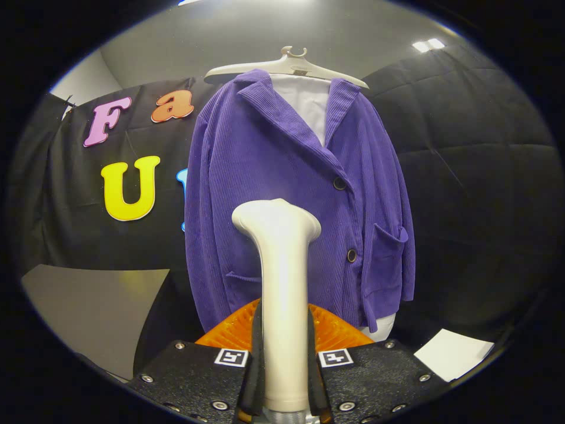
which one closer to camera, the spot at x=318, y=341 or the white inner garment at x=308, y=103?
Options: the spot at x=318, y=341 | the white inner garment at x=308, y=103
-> the spot at x=318, y=341
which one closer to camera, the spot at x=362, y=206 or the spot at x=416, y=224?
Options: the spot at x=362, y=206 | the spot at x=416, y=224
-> the spot at x=362, y=206
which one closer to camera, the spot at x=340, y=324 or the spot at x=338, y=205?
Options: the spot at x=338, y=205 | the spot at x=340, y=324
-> the spot at x=340, y=324
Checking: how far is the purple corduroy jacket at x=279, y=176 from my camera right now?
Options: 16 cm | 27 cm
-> 27 cm
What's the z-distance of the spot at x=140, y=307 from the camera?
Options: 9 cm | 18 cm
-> 18 cm
